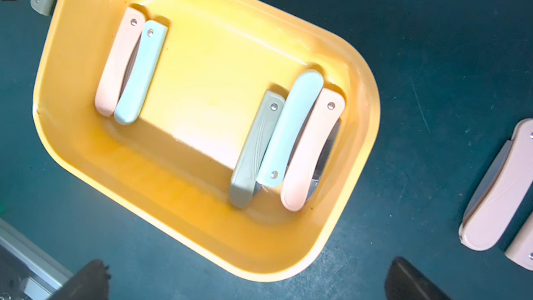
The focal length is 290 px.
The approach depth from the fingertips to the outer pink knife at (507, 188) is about 10.2 cm.
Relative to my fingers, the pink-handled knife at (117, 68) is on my left.
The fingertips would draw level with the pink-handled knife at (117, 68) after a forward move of 19.8 cm.
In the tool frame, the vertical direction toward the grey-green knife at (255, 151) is down.
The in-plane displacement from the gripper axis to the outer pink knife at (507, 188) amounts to 19.7 cm to the right and 4.8 cm down.
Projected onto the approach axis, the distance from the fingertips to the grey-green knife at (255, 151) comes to 14.7 cm.
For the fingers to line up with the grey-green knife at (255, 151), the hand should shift 1.6 cm to the right.
